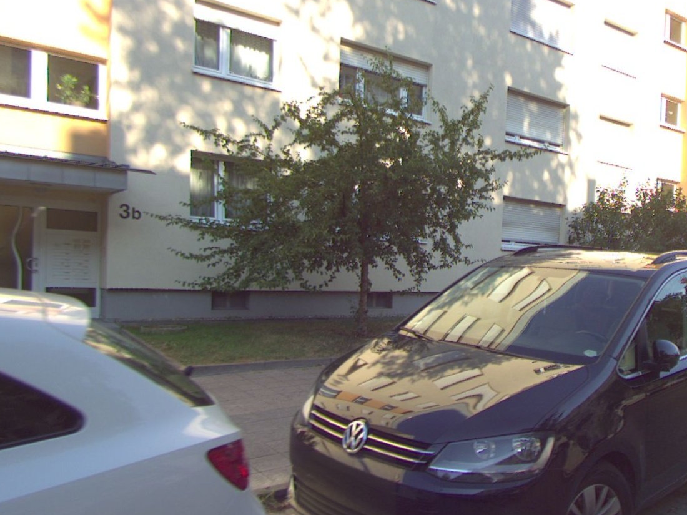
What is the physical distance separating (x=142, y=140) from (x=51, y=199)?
1.84 meters

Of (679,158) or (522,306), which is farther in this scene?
(679,158)

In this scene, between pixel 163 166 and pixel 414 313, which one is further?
pixel 163 166

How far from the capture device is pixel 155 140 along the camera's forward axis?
1183 centimetres

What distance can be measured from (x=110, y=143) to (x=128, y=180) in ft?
2.12

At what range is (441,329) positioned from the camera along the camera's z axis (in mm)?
4176

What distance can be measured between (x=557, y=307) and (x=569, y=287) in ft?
0.68

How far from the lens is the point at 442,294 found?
14.2ft

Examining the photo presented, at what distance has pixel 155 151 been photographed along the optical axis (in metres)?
11.8

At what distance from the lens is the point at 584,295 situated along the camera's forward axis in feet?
18.2

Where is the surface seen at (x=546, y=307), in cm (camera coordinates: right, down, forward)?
(167, 39, 490)

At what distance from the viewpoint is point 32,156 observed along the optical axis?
393 inches

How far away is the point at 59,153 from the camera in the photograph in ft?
37.3

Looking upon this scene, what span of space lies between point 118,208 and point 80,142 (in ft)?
4.12

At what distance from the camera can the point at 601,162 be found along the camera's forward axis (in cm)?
1785

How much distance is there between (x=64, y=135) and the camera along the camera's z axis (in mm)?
11476

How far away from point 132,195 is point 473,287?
8674 mm

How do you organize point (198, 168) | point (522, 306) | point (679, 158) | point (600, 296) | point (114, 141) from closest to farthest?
point (522, 306) → point (600, 296) → point (114, 141) → point (198, 168) → point (679, 158)

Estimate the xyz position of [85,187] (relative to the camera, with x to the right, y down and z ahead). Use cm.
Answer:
(-437, -113, 1146)

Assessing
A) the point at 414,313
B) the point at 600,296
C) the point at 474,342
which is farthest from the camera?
the point at 600,296

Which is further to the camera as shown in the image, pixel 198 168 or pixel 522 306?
pixel 198 168

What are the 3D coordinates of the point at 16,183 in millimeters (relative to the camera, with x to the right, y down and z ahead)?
(-5362, -1149, 11248)

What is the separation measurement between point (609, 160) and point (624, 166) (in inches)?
31.5
